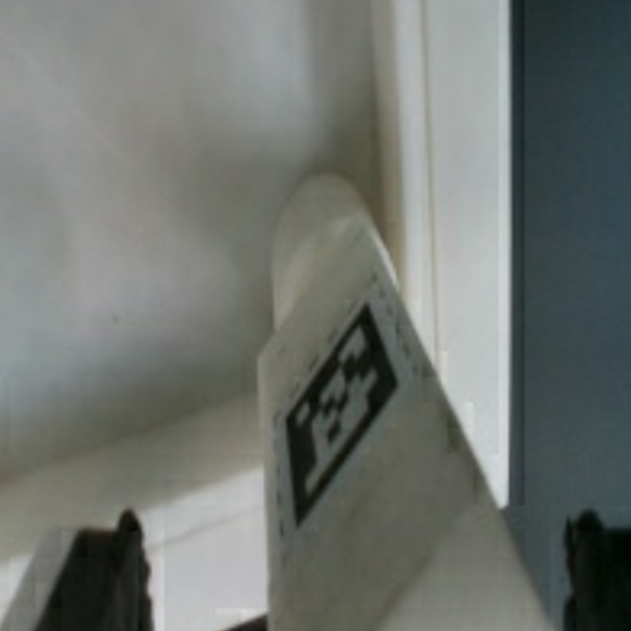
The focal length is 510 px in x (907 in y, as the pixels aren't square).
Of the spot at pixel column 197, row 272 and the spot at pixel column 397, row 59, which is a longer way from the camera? The spot at pixel column 197, row 272
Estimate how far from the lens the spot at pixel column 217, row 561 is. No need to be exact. About 14 cm
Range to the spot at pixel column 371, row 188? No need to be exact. About 15 cm
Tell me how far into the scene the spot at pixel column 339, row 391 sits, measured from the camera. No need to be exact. About 9 cm
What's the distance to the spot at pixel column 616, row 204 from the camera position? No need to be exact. About 17 cm
